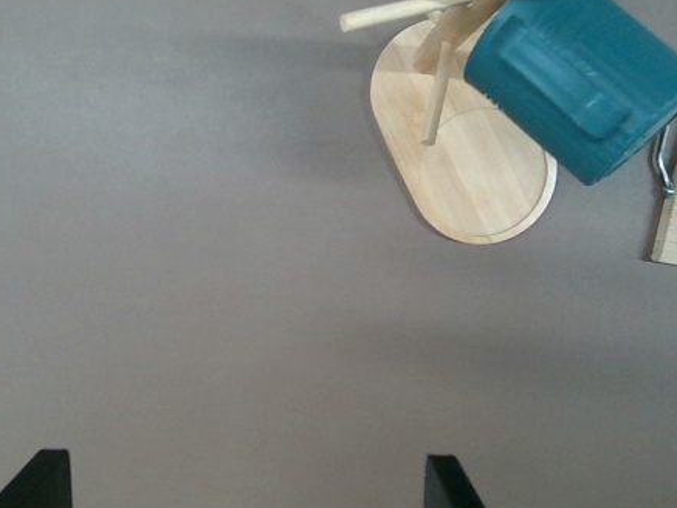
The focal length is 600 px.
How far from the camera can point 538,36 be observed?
30.8cm

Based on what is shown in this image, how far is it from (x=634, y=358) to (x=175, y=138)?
19.75 inches

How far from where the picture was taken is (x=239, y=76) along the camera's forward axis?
22.51 inches

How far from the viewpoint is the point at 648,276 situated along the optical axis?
60.7 cm

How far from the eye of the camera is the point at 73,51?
564 mm

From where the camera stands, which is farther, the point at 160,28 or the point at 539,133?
the point at 160,28

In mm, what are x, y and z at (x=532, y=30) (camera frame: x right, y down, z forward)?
(96, -112, 310)

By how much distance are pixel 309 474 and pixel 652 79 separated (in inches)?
19.15

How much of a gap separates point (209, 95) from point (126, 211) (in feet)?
0.465

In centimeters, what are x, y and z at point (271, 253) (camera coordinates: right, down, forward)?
(-6.7, -0.1, 59.4)

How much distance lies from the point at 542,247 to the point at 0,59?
56.1 centimetres

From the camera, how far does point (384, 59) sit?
563mm

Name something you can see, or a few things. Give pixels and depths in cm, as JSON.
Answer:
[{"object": "rack", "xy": [468, 171], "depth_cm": 57.8}, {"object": "cup", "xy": [580, 72], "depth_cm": 30.3}]

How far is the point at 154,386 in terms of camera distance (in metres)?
0.608

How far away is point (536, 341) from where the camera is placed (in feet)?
2.010

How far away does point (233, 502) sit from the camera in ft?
2.054

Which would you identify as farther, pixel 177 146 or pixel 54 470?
pixel 177 146

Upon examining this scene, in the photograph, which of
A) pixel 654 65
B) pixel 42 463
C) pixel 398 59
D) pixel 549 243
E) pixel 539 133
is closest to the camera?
pixel 42 463
